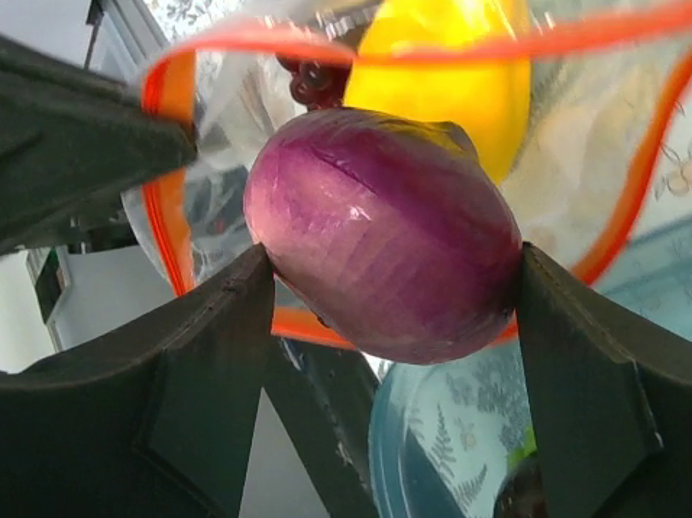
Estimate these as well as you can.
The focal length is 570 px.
(1) The purple onion at [375, 211]: how wide? [m] Reply in plain English.
Solution: It's about 0.052 meters across.
(2) The purple onion at [375, 211] is how far from the camera? [m] Reply in plain English.
Solution: 0.119 meters or so.
